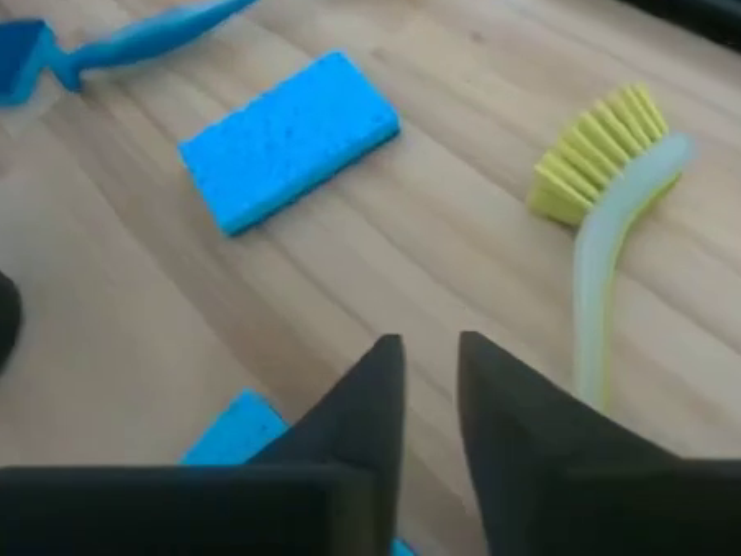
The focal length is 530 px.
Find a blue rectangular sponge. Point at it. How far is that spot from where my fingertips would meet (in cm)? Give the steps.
Where the fingertips would meet: pixel (433, 354), depth: about 10.9 cm
Blue rectangular sponge: pixel (305, 130), depth: about 27.1 cm
Ahead = object depth - fingertip depth = 27.1 - 10.9 = 16.2 cm
Right of the fingertips: about -5.0 cm
Down from the fingertips: about -8.7 cm
Distance = sqrt(ahead^2 + right^2 + down^2) = sqrt(16.2^2 + (-5.0)^2 + (-8.7)^2) = 19.1 cm
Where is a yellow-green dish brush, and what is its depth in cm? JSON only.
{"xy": [610, 168], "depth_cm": 21.5}
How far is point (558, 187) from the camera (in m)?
0.219
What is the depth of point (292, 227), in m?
0.265
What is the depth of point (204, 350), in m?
0.245
